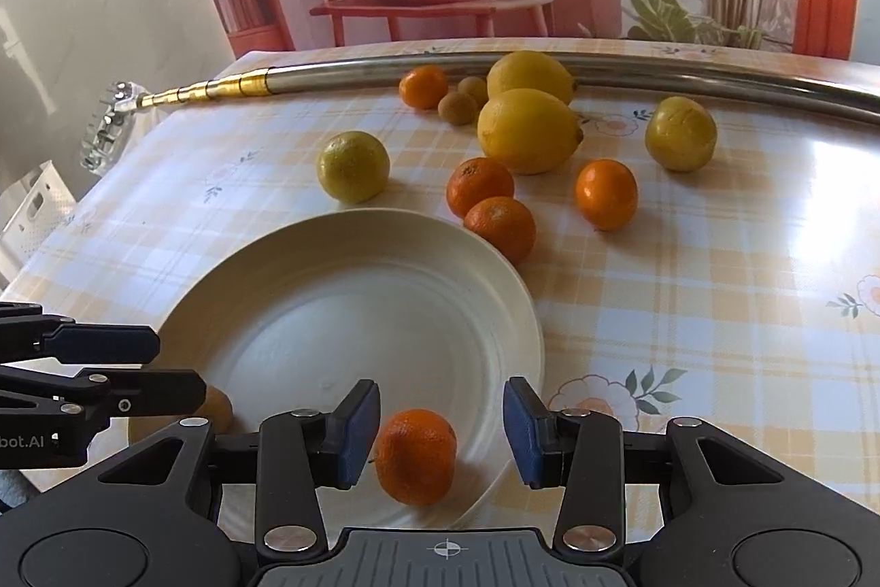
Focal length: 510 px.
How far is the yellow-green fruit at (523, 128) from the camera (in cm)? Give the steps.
Actual size ≈ 5.9 cm
Edges: (487, 105), (568, 157)
Size in the image = √((568 - 487)² + (157 - 105)²) = 96 px
Distance = focal length × actual size / size in the image = 510 × 5.9 / 96 = 31.3 cm
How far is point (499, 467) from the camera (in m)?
0.173
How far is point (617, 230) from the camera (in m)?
0.274
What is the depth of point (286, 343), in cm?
25.7
